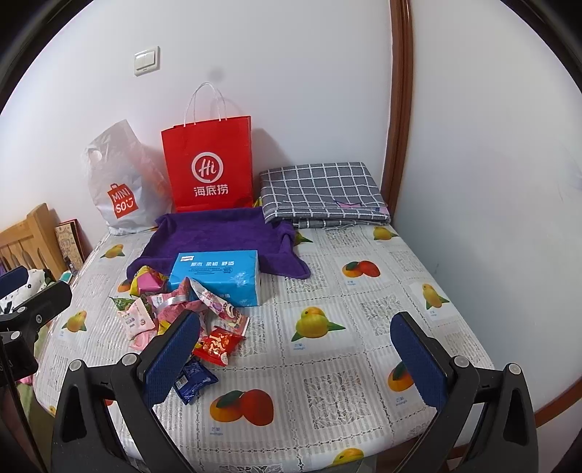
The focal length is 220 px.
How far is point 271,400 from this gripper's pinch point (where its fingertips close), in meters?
0.197

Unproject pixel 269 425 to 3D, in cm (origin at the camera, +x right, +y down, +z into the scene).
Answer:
(-3.2, 21.9, 21.0)

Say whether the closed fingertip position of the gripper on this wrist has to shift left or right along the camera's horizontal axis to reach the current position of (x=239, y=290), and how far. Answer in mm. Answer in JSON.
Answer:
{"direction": "left", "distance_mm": 89}

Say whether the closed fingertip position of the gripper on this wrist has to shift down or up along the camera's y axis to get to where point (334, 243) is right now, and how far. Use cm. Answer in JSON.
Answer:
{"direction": "up", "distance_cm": 4.5}

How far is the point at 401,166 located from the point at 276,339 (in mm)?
674

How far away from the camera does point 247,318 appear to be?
13.69 inches

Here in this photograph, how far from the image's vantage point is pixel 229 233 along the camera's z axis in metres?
0.540

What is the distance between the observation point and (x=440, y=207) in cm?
53.3

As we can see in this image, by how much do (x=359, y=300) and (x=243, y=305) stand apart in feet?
0.668

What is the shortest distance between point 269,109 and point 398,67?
447mm

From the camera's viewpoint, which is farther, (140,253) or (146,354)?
(140,253)

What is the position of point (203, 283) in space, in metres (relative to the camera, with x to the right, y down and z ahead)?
(-0.146, 0.058, 0.333)

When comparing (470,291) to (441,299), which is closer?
(441,299)

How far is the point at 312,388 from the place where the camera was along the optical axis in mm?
255

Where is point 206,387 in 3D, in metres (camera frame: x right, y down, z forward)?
(-0.122, 0.191, 0.245)

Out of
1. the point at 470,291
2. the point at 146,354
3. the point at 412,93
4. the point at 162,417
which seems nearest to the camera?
the point at 146,354

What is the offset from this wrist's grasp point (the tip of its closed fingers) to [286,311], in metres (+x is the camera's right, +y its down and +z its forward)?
(-0.017, 0.069, 0.234)

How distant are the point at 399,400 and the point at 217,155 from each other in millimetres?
612

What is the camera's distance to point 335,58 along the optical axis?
0.488 metres

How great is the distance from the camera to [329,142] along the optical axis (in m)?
0.653

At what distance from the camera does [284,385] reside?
25.8 cm

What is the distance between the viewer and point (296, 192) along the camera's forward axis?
23.73 inches

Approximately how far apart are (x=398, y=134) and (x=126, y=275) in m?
0.880

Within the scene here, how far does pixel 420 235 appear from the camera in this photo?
25.17 inches

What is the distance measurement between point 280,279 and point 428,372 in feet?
1.209

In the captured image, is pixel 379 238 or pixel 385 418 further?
pixel 379 238

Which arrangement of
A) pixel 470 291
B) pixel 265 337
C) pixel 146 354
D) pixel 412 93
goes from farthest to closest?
pixel 412 93, pixel 470 291, pixel 265 337, pixel 146 354
